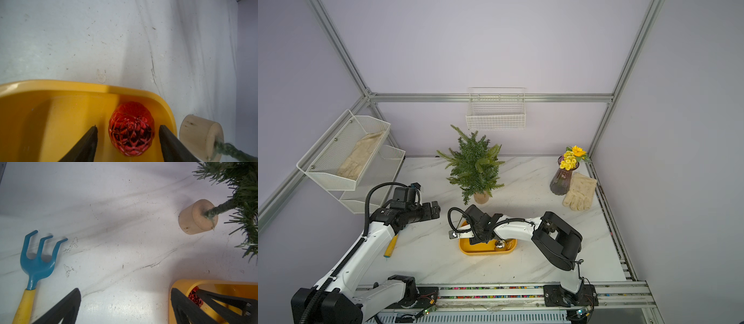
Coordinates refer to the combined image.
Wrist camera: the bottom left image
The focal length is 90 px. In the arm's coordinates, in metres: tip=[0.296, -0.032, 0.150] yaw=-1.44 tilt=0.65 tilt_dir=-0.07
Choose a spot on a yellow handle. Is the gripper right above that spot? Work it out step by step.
Yellow handle: pixel (25, 306)
Where the gripper would land: (118, 273)
Gap right in the picture ~ -0.185 m
Gap up in the picture ~ -0.054 m
Picture right, in the arm's axes = (cos(yaw), sin(yaw)) = (cos(-1.44), sin(-1.44)) = (0.130, -0.991)
Picture up, in the arm's axes = (-sin(yaw), cos(yaw)) = (0.991, 0.130)
Move = gap right * picture right + gap up * picture up = -0.185 * (0.130, -0.991) + (-0.054) * (0.991, 0.130) = (-0.078, 0.176) m
Goal = tip + move = (0.296, -0.032) + (-0.078, 0.176) = (0.218, 0.144) m
Distance to move = sqrt((-0.078)**2 + 0.176**2) = 0.193 m
Lined up (within 0.02 m)? 0.193 >= 0.02, so no
